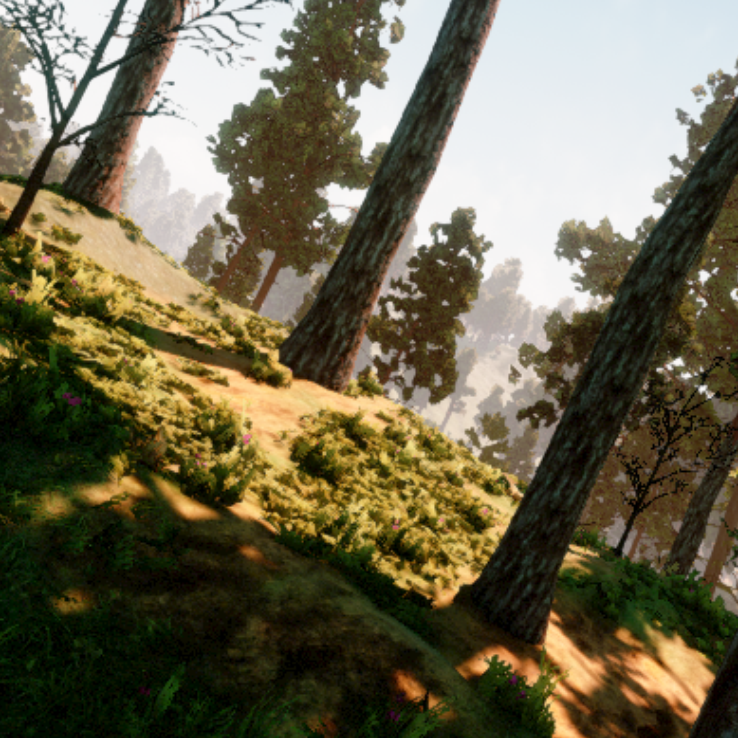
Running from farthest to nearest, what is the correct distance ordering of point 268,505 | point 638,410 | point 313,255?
point 313,255, point 638,410, point 268,505

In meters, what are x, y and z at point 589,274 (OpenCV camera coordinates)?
(23.21, -10.00, 61.04)

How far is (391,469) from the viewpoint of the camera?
8.91 m

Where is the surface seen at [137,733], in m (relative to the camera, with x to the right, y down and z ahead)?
(-0.90, 1.45, 2.60)

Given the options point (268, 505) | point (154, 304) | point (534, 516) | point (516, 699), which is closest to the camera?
point (516, 699)

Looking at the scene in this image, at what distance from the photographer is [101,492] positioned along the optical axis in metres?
3.98

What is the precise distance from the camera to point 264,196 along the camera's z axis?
51.8 metres

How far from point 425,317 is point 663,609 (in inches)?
1251

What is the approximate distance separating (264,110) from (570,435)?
151 feet

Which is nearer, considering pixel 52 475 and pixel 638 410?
pixel 52 475

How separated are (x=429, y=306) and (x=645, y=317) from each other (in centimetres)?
3418

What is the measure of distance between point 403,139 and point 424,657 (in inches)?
401

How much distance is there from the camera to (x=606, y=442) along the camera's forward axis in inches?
241

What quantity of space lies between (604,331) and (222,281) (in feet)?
167

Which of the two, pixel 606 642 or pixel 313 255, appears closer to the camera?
pixel 606 642

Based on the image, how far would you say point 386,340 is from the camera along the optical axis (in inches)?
1728

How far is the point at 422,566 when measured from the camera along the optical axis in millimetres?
6467

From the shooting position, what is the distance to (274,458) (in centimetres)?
732

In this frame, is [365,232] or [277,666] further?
[365,232]

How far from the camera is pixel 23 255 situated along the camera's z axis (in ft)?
29.1

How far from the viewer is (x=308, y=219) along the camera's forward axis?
54.0 meters

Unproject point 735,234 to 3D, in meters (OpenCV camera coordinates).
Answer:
(34.78, -12.82, 53.40)

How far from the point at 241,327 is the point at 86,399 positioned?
9.11 meters
